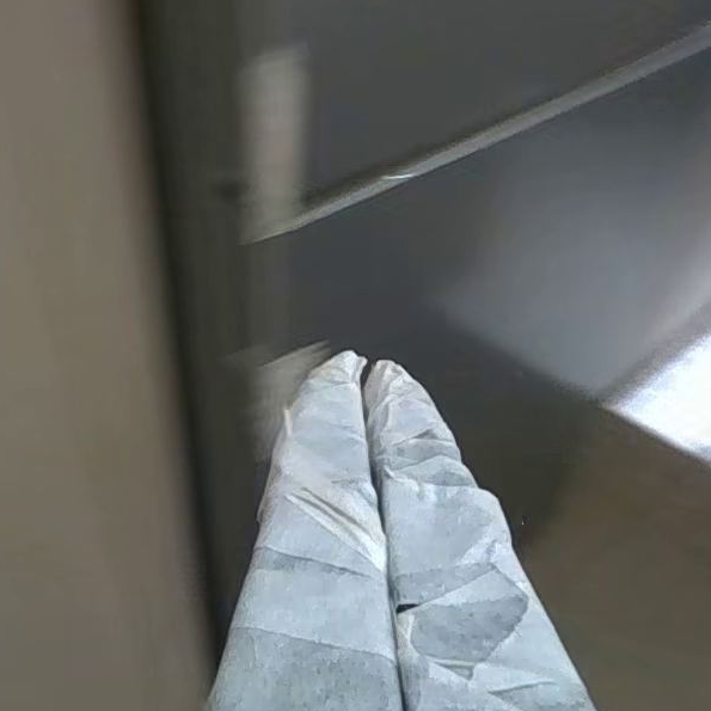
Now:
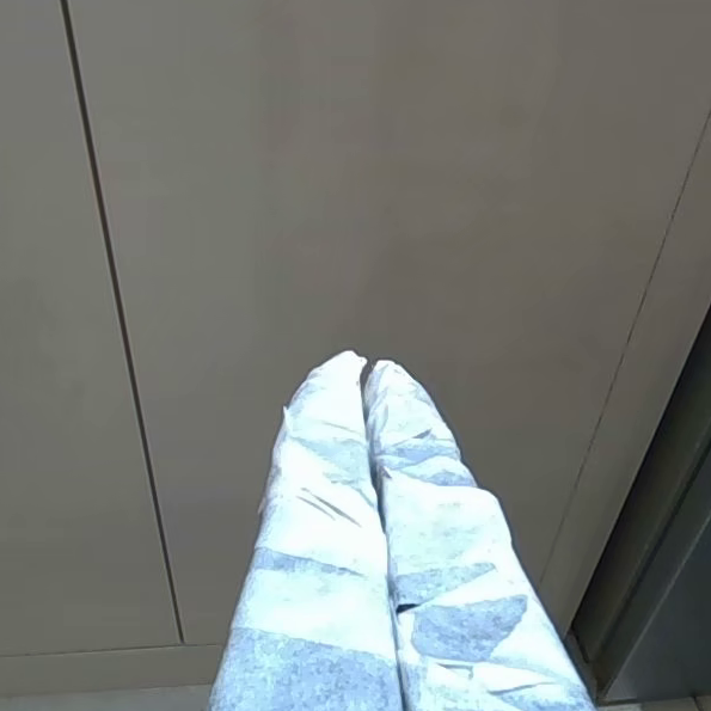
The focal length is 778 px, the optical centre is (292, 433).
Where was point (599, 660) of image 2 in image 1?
hidden
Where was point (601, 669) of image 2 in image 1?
hidden
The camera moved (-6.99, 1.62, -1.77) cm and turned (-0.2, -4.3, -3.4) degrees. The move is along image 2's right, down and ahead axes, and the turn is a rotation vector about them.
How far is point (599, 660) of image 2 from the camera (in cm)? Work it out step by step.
Same point in image 1: hidden, so can't triangulate
Estimated depth ~ 102.1 cm
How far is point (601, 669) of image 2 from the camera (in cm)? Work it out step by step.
Same point in image 1: hidden, so can't triangulate
Estimated depth ~ 101.5 cm
